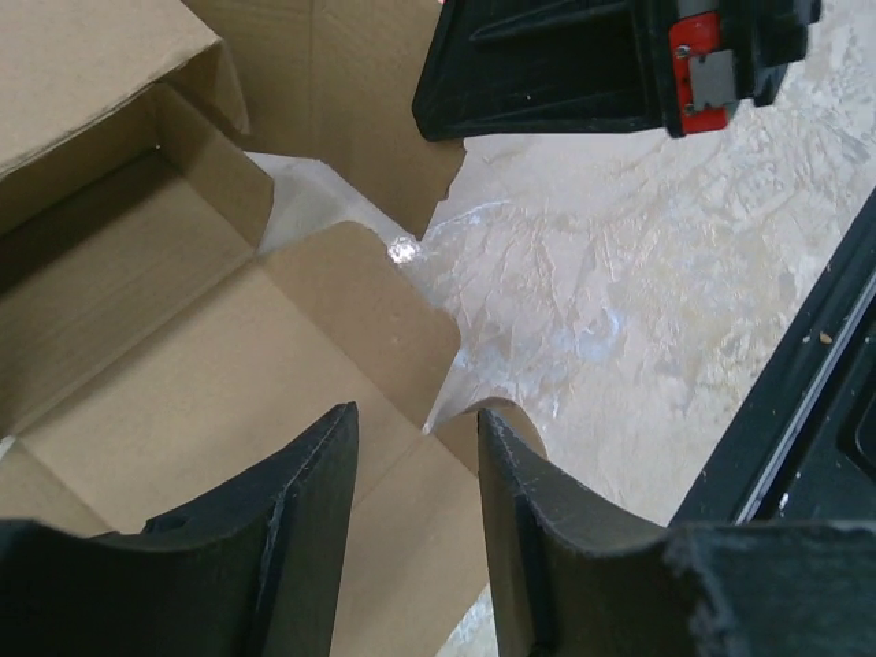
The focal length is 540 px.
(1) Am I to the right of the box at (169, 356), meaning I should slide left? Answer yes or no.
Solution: Yes.
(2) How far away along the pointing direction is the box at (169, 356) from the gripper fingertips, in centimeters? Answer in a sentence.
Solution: Along the gripper's pointing direction, the box at (169, 356) lies ahead of the fingertips by 5.0 cm.
